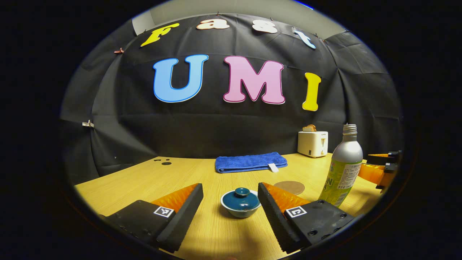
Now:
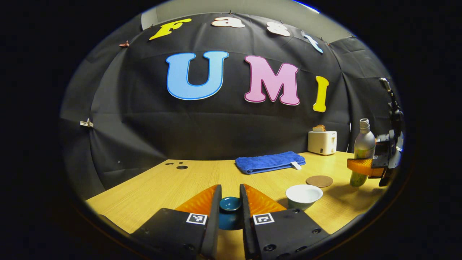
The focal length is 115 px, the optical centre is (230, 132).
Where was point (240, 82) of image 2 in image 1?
[220, 83]
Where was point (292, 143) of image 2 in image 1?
[280, 144]
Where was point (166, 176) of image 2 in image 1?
[148, 170]
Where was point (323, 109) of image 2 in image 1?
[315, 108]
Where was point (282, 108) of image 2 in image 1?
[266, 107]
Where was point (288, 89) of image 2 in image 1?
[272, 88]
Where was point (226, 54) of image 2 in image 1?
[206, 57]
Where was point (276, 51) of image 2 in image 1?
[260, 49]
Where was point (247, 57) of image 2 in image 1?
[226, 58]
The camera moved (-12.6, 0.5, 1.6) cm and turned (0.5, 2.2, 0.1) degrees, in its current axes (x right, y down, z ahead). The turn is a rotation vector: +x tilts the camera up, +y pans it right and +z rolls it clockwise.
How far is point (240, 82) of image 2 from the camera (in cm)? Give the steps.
Same point in image 1: (220, 83)
Lens distortion: too large to triangulate
Depth ≈ 53.2 cm
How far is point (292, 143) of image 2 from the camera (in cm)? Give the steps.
Same point in image 1: (280, 144)
Lens distortion: too large to triangulate
Depth ≈ 67.5 cm
